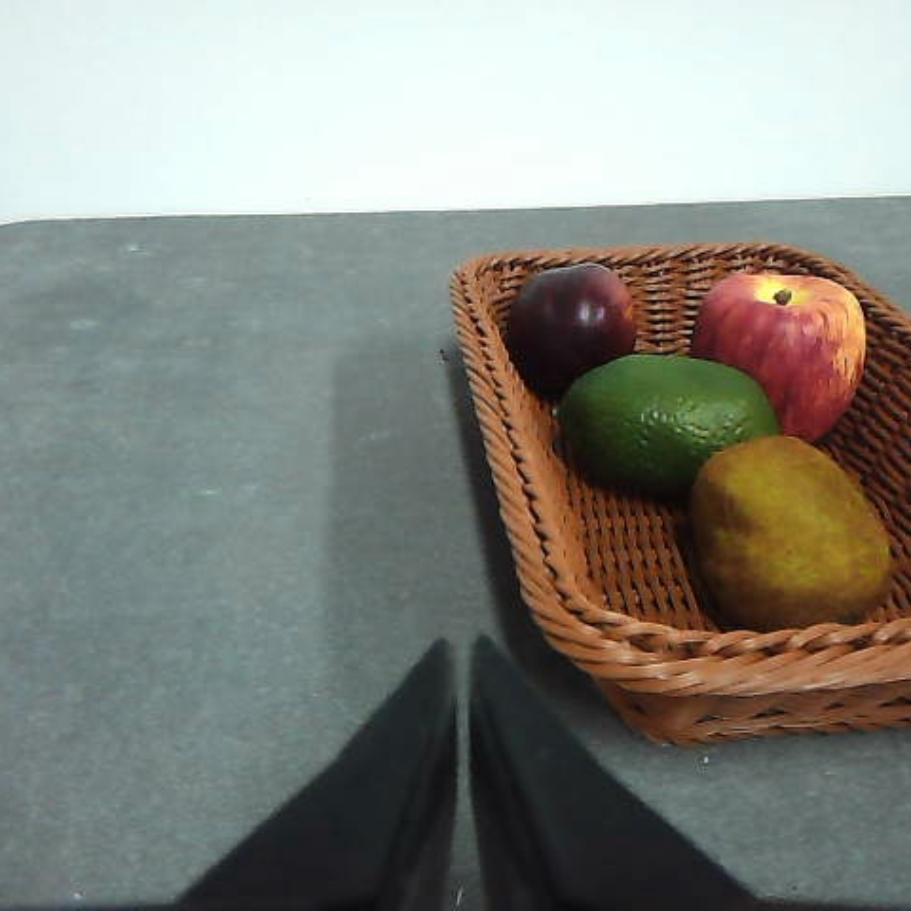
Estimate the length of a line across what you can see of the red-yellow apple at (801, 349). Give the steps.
Real size ~ 7.2 cm
Edge pixels: (721, 279), (854, 395)
Size in the image = sqrt((854 - 721)**2 + (395 - 279)**2) = 176 px
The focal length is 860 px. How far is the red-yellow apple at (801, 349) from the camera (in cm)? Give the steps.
Distance = focal length * real size / size in the image = 860 * 7.2 / 176 = 35.2 cm
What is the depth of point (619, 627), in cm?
21.2
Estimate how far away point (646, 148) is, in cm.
71.2
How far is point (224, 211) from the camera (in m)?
0.689
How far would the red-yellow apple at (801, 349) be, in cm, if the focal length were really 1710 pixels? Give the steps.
Distance = focal length * real size / size in the image = 1710 * 7.2 / 176 = 70.0 cm
